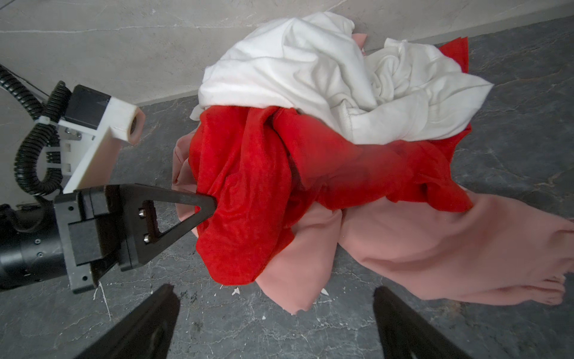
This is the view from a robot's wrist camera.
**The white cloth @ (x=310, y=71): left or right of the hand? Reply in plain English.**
From what I can see, right.

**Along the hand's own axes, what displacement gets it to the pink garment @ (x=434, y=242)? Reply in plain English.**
You'd move 15.7 cm to the right, 5.1 cm down and 8.4 cm forward.

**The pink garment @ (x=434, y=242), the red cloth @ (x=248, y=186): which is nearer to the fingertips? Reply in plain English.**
The red cloth is the closer one.

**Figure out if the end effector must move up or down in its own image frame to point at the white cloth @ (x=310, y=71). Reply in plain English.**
Up, as the camera sees it.

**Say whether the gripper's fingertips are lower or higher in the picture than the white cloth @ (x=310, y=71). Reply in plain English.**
In the picture, the gripper's fingertips appear lower than the white cloth @ (x=310, y=71).

